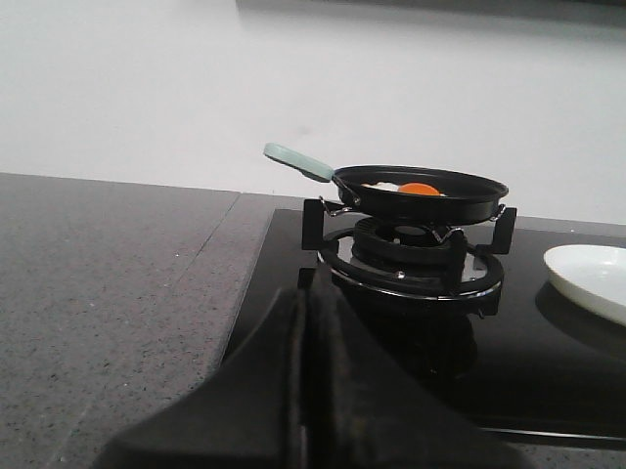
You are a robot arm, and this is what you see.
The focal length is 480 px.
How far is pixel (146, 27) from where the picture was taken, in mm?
686mm
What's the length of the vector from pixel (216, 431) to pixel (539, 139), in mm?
764mm
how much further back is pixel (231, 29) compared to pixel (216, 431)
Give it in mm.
626mm
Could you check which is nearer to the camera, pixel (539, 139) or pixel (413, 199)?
Pixel (413, 199)
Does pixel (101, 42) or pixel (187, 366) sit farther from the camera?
Pixel (101, 42)
